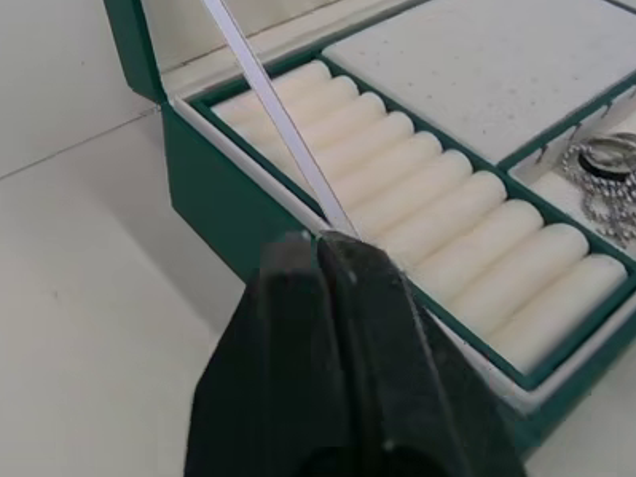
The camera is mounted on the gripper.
Looking at this photo, is the surface at (604, 275) farther from the camera than the surface at (161, 40)? Write 1 for yes and 0 for no. 0
Less than 16 centimetres between the lens and the surface at (273, 195)? Write 1 for yes and 0 for no. 0
Range to the white ribbon stay at (235, 37)? Round it. Spell it out. Eighteen centimetres.
Which is further into the scene, the surface at (501, 88) or the surface at (491, 404)? The surface at (501, 88).
From the camera, how far is the surface at (625, 214)? Round it. Spell it out. Twenty-three centimetres.
How far does the surface at (561, 70) lie from the point of view of this shot? Round it. Spell it out. Twenty-seven centimetres.
